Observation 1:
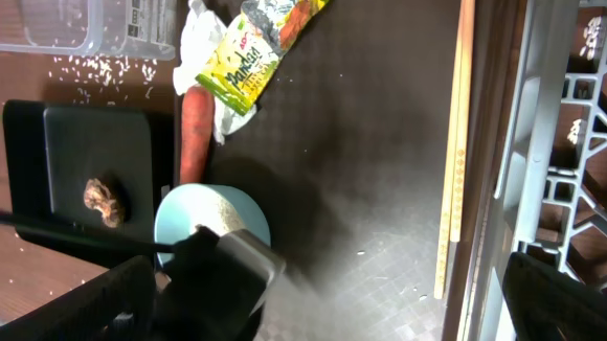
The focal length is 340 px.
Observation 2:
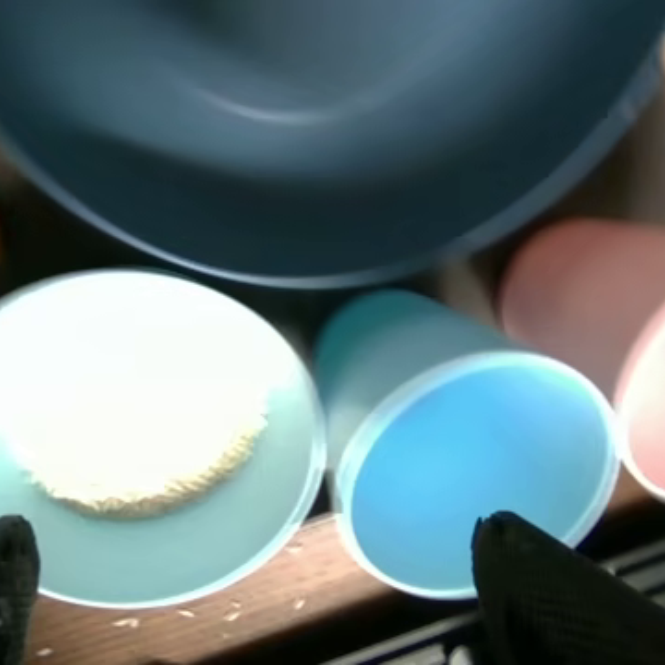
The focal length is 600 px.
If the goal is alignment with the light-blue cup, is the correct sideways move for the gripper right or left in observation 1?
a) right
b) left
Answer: b) left
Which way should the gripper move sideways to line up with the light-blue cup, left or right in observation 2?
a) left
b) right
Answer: b) right
